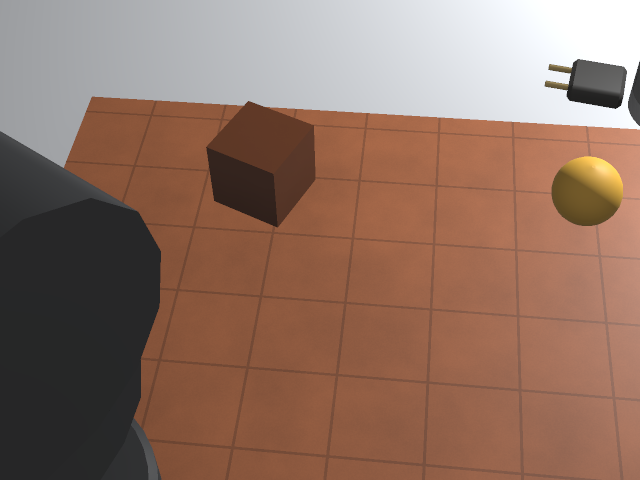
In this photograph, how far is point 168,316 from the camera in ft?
1.871

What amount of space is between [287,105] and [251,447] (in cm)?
27.3

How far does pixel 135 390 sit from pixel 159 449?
0.420 feet

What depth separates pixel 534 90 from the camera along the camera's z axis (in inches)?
27.48

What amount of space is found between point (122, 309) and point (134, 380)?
113mm

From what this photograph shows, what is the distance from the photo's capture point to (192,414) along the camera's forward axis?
527 millimetres

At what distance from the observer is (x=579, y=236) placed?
0.605 m

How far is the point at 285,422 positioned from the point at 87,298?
0.891 feet

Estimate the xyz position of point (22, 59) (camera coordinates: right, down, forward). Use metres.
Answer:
(-0.224, -0.136, 0.732)

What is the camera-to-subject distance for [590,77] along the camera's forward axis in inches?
26.94

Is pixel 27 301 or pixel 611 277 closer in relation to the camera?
pixel 27 301

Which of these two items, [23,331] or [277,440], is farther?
[277,440]

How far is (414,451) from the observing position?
0.510 meters

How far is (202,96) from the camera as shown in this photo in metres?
0.700

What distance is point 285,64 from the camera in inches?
28.43

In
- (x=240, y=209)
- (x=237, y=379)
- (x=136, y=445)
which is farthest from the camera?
(x=240, y=209)

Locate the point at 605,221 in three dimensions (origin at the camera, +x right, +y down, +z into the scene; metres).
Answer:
(0.180, -0.012, 0.612)

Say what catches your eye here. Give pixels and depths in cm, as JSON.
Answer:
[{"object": "ball", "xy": [587, 191], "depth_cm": 57.9}]
